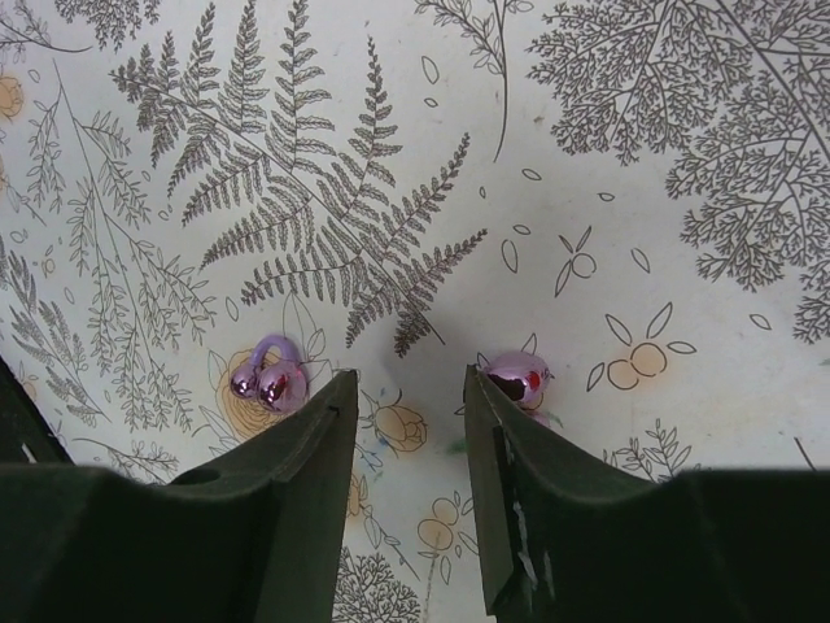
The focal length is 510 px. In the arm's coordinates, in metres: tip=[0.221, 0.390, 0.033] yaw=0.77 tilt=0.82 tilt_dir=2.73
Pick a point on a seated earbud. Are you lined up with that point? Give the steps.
Seated earbud: at (278, 386)
Going straight down, the gripper lands at: (431, 370)
Offset right in the image ~ -0.050 m
Offset up in the image ~ -0.007 m
Image right, in the arm's axes = (cos(yaw), sin(yaw)) = (cos(0.77), sin(0.77)) = (0.718, 0.696)
Image up, in the arm's axes = (-sin(yaw), cos(yaw)) = (-0.696, 0.718)
Move = offset right * image right + offset up * image up = -0.050 * (0.718, 0.696) + (-0.007) * (-0.696, 0.718) = (-0.031, -0.040) m
Goal = tip + move = (0.221, 0.390) + (-0.031, -0.040) = (0.190, 0.350) m
Length of the move = sqrt((-0.031)**2 + (-0.040)**2) = 0.051 m
Lined up (within 0.02 m)? 0.051 >= 0.02, so no
